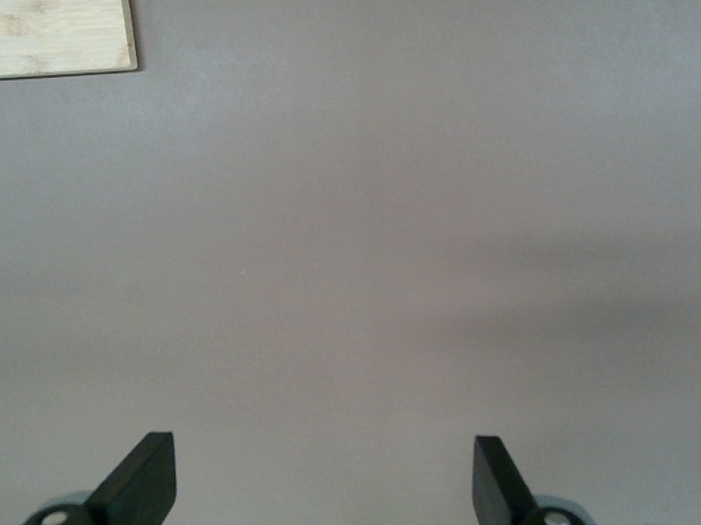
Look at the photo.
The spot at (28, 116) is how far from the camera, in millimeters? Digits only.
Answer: 543
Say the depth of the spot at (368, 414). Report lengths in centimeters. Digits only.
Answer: 61.7
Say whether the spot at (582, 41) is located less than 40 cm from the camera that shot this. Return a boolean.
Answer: False
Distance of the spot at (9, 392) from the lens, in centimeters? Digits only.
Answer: 62.3
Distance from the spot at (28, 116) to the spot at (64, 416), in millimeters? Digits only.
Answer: 353
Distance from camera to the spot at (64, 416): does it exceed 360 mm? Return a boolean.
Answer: True
